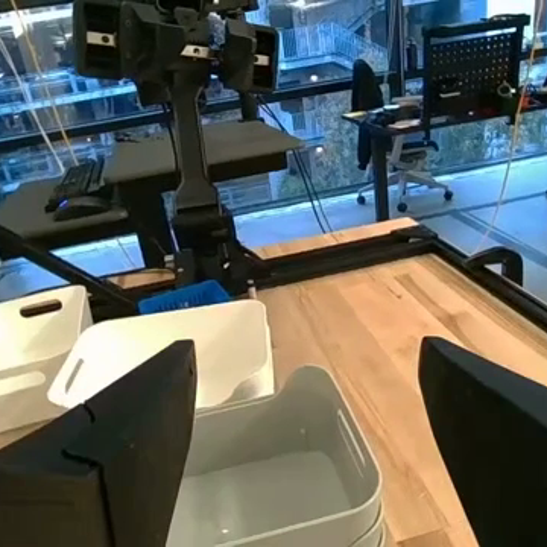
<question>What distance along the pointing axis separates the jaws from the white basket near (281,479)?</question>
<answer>Estimated 20.9 cm.</answer>
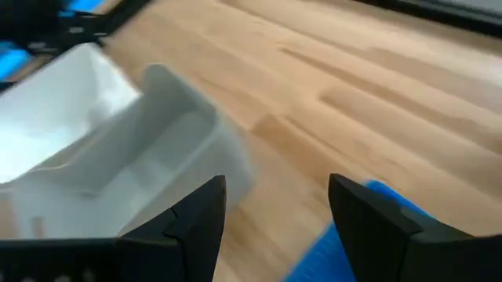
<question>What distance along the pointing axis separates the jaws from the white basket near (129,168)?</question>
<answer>Estimated 20.2 cm.</answer>
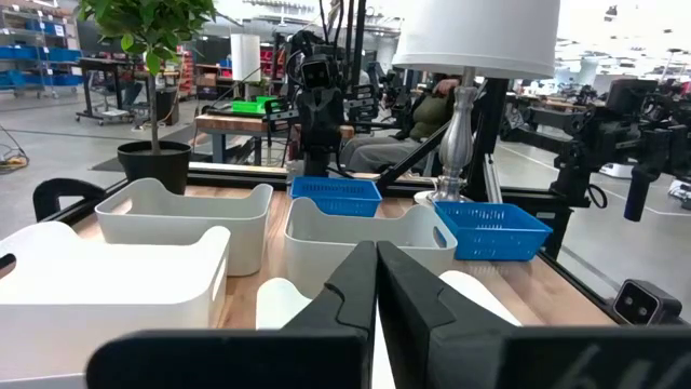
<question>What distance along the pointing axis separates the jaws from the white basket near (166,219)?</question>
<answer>Estimated 27.5 cm.</answer>
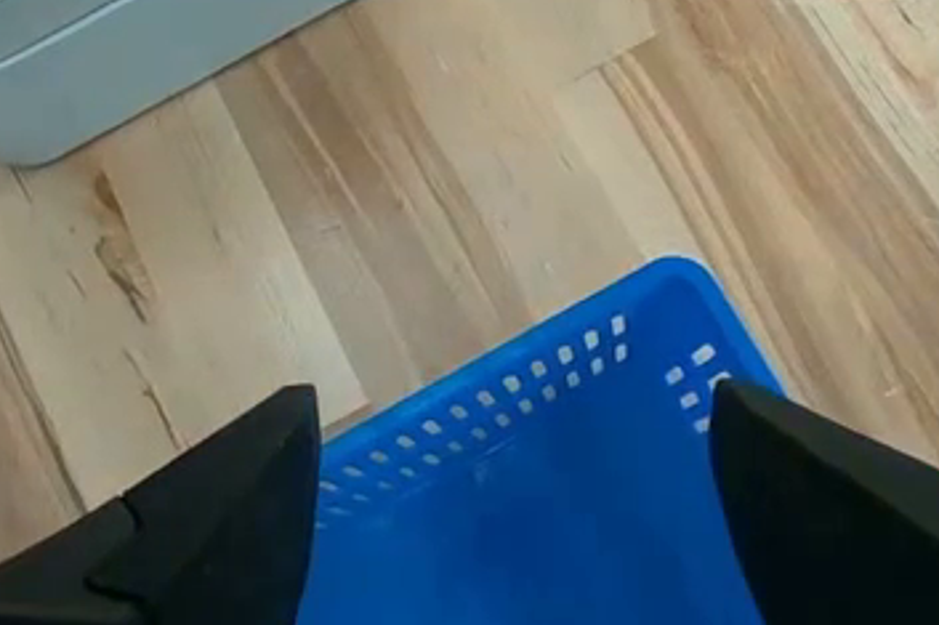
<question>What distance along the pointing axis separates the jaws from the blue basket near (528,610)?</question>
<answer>Estimated 8.8 cm.</answer>
